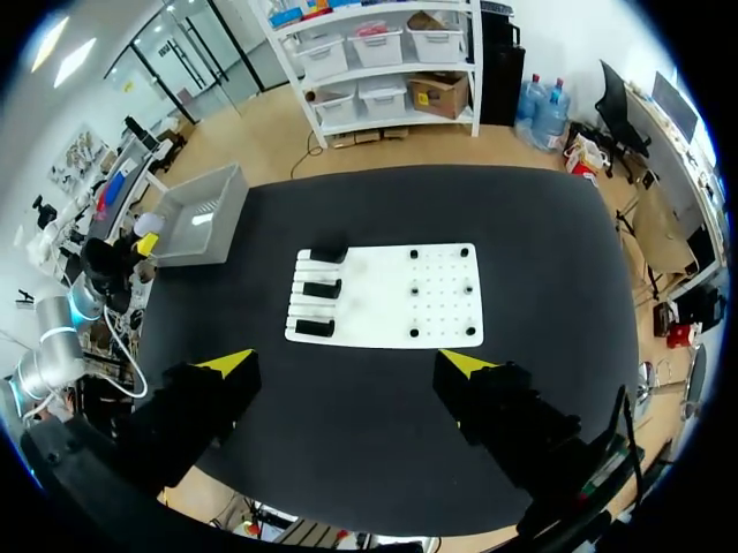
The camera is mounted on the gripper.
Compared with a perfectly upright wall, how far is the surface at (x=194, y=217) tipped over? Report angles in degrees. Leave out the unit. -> 88
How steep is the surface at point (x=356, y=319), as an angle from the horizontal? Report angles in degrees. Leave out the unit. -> 1
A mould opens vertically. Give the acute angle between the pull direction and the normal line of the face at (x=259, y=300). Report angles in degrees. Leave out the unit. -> 0
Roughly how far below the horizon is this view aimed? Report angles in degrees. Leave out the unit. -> 66
